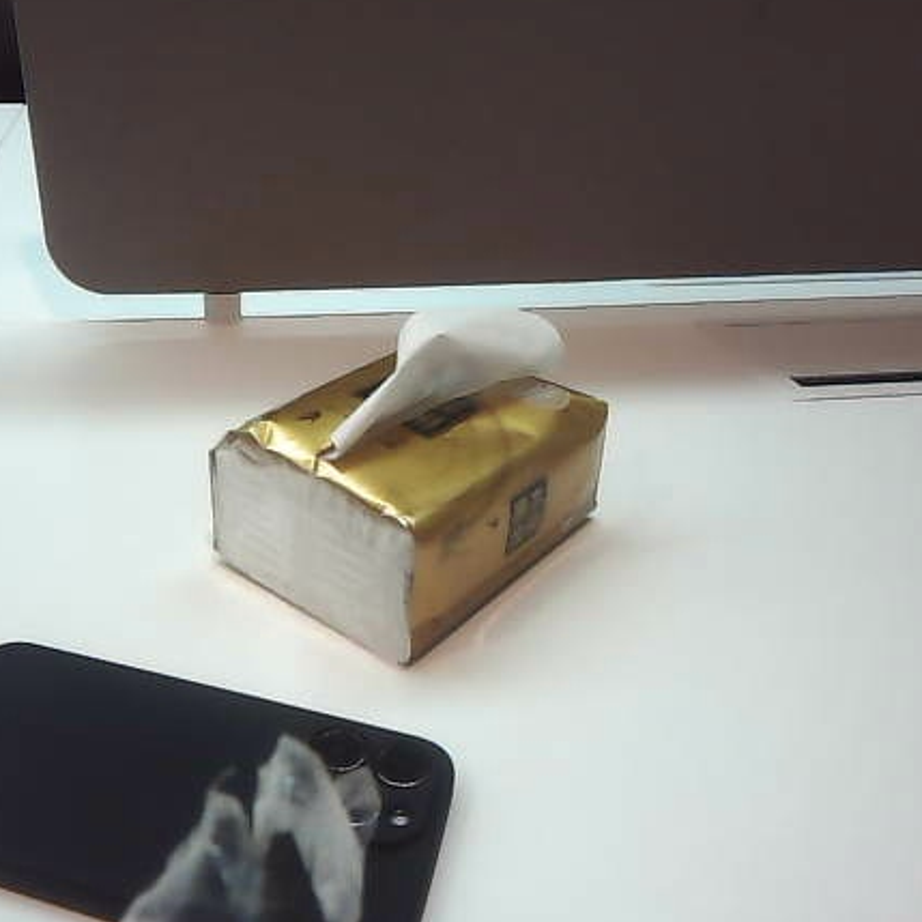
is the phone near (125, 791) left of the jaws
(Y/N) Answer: Y
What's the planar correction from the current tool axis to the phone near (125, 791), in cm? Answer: left by 5.5, down by 13.4
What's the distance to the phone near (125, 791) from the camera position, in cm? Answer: 27.6
